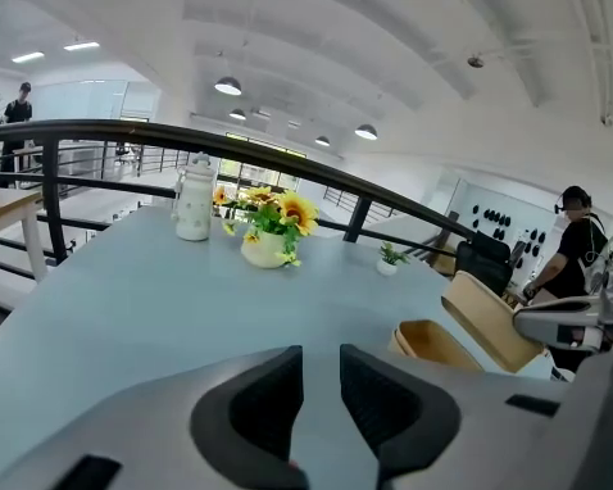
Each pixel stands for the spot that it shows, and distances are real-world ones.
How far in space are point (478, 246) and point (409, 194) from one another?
138.67 inches

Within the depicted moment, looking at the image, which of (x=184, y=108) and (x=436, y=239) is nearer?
(x=436, y=239)

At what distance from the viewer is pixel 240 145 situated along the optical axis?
24.36 inches

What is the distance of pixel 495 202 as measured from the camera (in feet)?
11.719

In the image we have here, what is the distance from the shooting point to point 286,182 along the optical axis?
6.287 meters

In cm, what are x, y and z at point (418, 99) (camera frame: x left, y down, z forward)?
(-241.1, -327.4, 334.0)

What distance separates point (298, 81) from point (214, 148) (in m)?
5.001

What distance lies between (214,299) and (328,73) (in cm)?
509.2

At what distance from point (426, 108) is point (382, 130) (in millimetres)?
1386

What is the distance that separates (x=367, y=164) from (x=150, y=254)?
20.148 feet

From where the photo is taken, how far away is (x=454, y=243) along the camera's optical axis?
3609mm

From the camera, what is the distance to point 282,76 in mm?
3869

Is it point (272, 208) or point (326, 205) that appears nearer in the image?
point (272, 208)

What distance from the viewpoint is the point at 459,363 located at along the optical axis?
22.1cm

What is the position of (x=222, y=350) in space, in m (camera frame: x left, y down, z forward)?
(0.102, 0.126, 0.206)

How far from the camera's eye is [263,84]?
422.1cm

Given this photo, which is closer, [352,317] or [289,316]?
[289,316]

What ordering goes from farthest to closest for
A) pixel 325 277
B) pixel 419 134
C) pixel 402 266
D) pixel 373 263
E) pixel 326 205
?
pixel 326 205, pixel 419 134, pixel 402 266, pixel 373 263, pixel 325 277

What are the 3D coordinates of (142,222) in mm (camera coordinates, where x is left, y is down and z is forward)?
(427, -62, 430)

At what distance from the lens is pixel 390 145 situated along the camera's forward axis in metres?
4.589

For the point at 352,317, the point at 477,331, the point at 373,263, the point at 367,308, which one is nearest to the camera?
the point at 477,331

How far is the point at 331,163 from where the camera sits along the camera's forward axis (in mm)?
6699

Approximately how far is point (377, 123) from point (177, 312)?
633.3 centimetres
